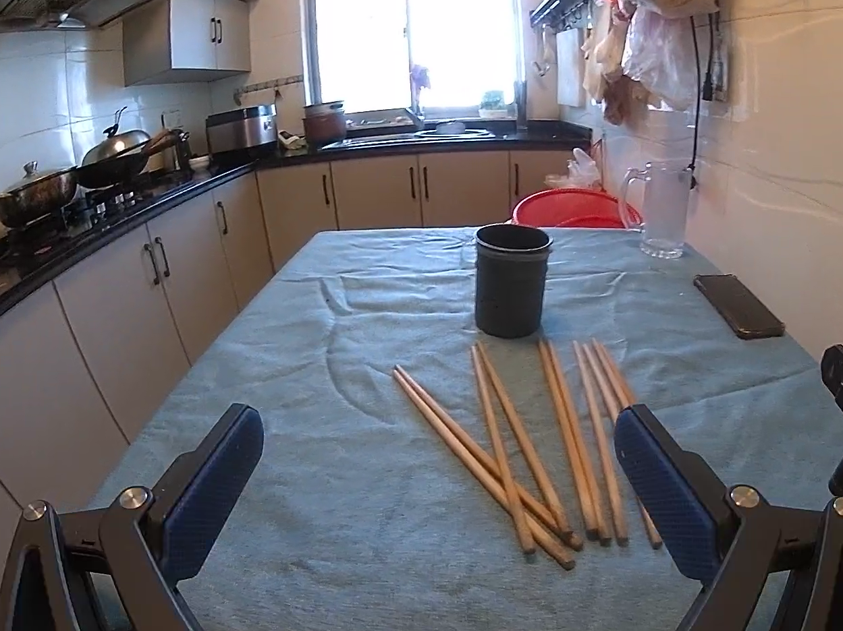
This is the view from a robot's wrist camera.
Prompt: How long is the dark cylindrical holder, measured along its longest visible side? Answer in metres. Tell me briefly.
Response: It's about 0.124 metres long.

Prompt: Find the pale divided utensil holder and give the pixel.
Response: No pale divided utensil holder in view, so I can't say.

Prompt: Give a pixel on the black phone, and its distance along the optical axis in metres.
Response: 738,305, 0.441 metres

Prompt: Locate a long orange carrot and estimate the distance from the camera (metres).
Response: I'd need a view that shows the long orange carrot, and this one doesn't.

Prompt: Locate the blue-green tablecloth with one point.
Response: 343,324

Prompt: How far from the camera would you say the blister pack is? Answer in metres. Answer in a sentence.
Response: This image doesn't seem to have a blister pack in it.

